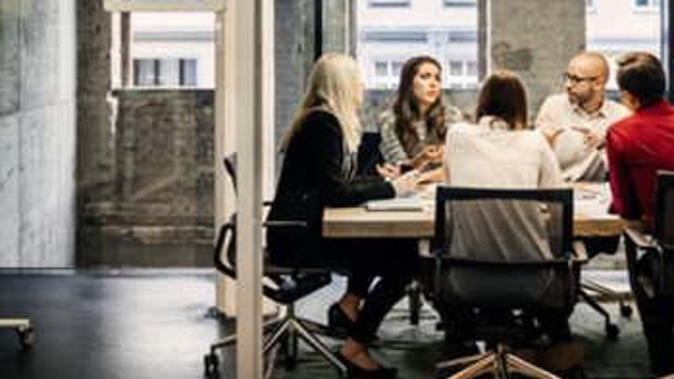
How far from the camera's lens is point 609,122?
21.9ft

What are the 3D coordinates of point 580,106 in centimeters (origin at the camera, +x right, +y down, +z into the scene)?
(129, -44, 678)

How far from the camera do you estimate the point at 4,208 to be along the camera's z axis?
24.0 ft

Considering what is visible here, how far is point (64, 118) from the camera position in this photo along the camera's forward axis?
286 inches

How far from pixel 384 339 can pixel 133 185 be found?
6.81 feet

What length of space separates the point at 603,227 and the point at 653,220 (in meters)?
0.41

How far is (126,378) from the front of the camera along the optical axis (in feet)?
17.3

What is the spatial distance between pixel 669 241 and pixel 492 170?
2.39 ft

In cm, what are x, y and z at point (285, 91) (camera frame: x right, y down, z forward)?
(-32, -62, 813)

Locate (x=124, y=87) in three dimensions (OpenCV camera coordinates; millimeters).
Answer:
(-1204, -579, 7315)

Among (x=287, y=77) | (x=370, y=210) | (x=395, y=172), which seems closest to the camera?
(x=370, y=210)

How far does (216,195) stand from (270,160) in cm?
32

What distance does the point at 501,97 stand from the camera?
499cm

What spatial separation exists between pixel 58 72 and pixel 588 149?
294cm

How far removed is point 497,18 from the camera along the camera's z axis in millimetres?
8643

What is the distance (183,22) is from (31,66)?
0.93m

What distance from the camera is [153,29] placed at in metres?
7.18

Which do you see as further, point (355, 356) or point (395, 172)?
point (395, 172)

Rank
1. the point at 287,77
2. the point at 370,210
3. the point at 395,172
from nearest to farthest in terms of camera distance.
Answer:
the point at 370,210, the point at 395,172, the point at 287,77

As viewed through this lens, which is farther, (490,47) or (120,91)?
(490,47)

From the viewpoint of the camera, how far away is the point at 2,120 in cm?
720

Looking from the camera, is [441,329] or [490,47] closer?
[441,329]

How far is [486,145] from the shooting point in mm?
4908
